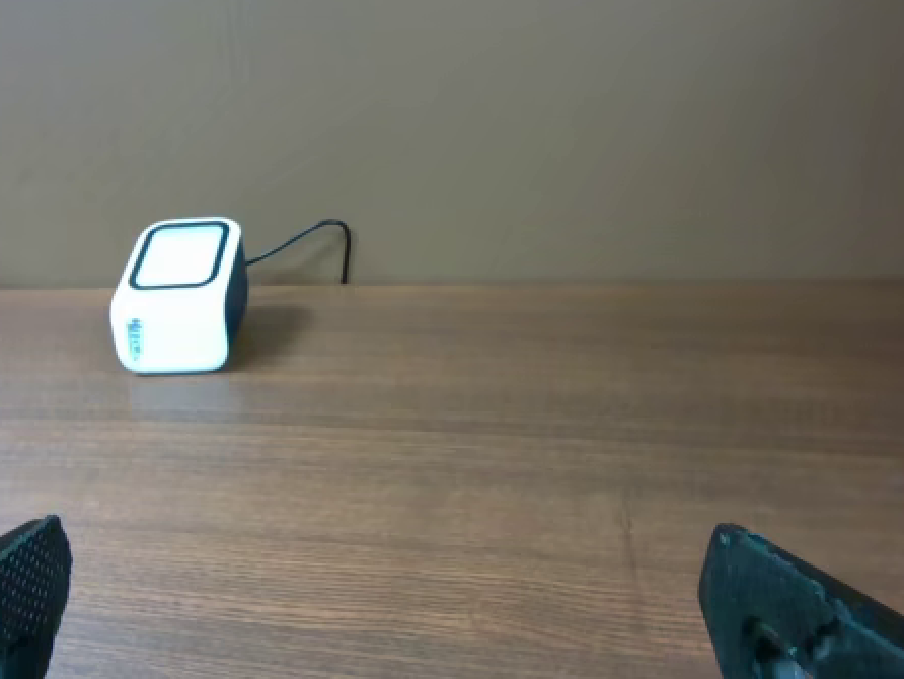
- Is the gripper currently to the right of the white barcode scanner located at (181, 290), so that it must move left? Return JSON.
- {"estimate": true}
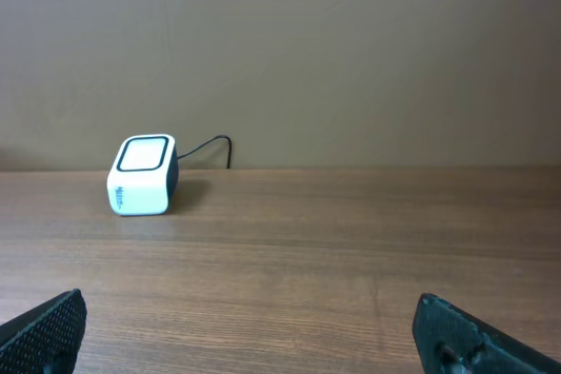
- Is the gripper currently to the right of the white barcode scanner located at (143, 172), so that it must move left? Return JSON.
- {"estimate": true}
